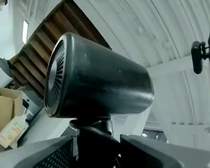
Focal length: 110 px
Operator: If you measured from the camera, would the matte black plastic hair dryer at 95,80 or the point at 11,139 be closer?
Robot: matte black plastic hair dryer at 95,80
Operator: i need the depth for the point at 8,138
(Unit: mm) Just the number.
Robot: 493
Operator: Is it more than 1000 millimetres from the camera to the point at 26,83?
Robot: yes
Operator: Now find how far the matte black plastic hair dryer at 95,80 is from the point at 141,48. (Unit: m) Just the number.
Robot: 1.876
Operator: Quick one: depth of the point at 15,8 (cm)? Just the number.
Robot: 196.6
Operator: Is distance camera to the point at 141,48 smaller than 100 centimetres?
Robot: no
